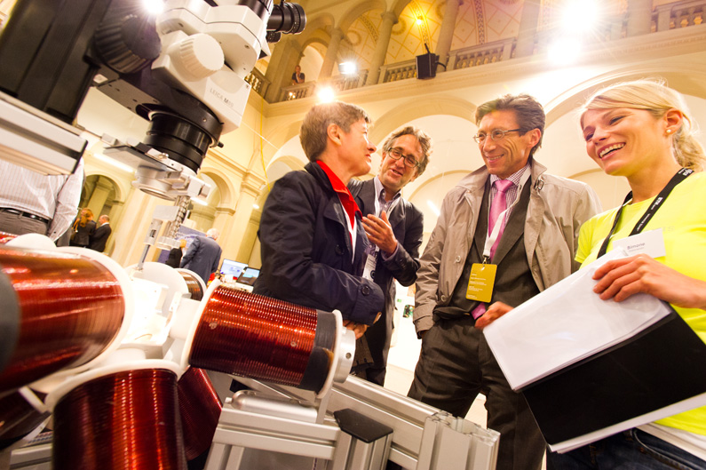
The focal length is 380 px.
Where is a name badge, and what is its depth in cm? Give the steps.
Pixel: (644, 243)
Opposite edges: (613, 244), (663, 243)
Size in the image = √((663 - 613)² + (244 - 243)²) = 50 px
Actual size ≈ 9.4 cm
Distance from the camera = focal length · actual size / size in the image = 380 · 9.4 / 50 = 71.4 cm
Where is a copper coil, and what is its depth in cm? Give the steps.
Pixel: (257, 337)
Opposite edges: (198, 328), (331, 349)
Size in the image = √((331 - 198)² + (349 - 328)²) = 135 px
Actual size ≈ 20.1 cm
Distance from the camera = focal length · actual size / size in the image = 380 · 20.1 / 135 = 56.6 cm
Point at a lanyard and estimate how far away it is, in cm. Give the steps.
Pixel: (649, 210)
Opposite edges: (598, 254), (693, 170)
Size in the image = √((693 - 598)² + (254 - 170)²) = 127 px
Actual size ≈ 25.2 cm
Distance from the camera = focal length · actual size / size in the image = 380 · 25.2 / 127 = 75.4 cm
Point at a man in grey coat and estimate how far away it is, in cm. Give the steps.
Pixel: (504, 255)
Opposite edges: (499, 468), (523, 95)
Size in the image = √((523 - 499)² + (468 - 95)²) = 374 px
Actual size ≈ 107.6 cm
Distance from the camera = focal length · actual size / size in the image = 380 · 107.6 / 374 = 109.3 cm
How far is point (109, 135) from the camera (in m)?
0.64
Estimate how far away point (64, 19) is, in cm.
51.2
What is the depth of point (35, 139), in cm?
46.4
